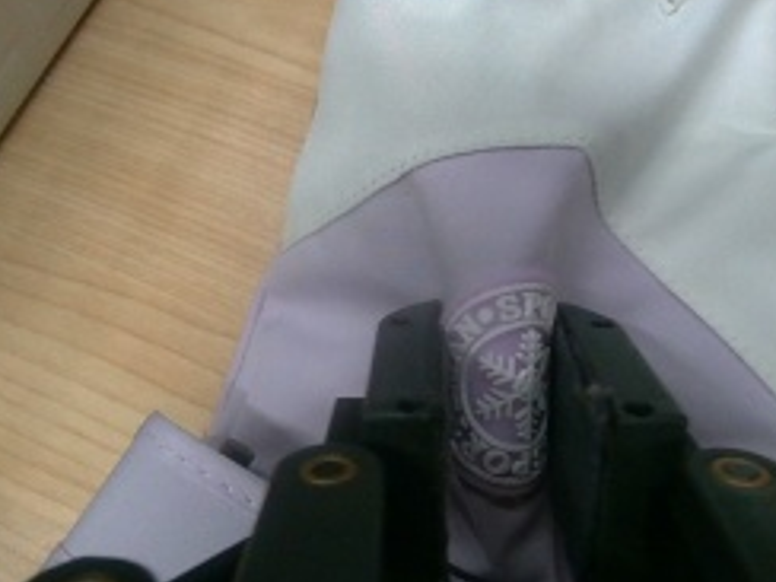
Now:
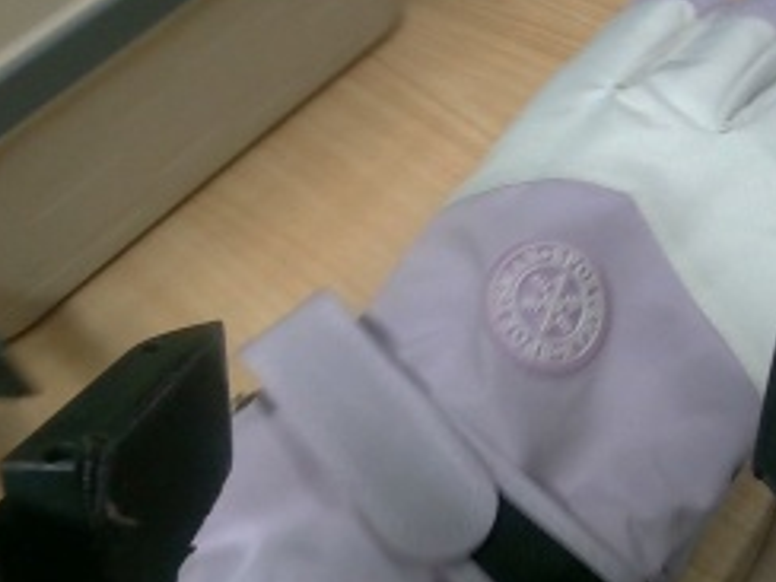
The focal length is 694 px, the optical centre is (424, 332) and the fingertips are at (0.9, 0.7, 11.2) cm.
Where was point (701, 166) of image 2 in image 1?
[651, 68]
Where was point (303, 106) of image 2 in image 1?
[41, 85]
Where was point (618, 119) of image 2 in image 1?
[516, 13]
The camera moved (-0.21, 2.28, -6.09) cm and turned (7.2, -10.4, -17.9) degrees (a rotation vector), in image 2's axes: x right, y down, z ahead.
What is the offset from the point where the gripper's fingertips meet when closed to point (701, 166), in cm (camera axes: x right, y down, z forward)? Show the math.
Match in image 1: (651, 68)
Lens distortion: small
With the camera's turn undone = (651, 68) rotated by (-7.2, 10.4, 17.9) degrees = (852, 250)
Shift in x = 852 - 701 = 151 px
Pixels from centre = 852 - 424 = 428 px
Depth = (focal length * move right - pixels from centre * move ahead) / shift = (694 * (-0.21) - 428 * (-6.09)) / 151 = (-145.74 - (-2606.52)) / 151 = 2460.78 / 151 = 16.3 cm
Right of the camera = (x - centre x) * depth / focal length = (701 - 424) * 16.3 / 694 = 6.5 cm
Down from the camera = (y - centre y) * depth / focal length = (166 - 332) * 16.3 / 694 = -3.9 cm
From the fingertips = (right, down, depth) - fingertips = (6.5, -3.9, 16.3) - (0.9, 0.7, 11.2) = (5.6, -4.6, 5.1) cm
If I closed now, would that point be between the fingertips? no
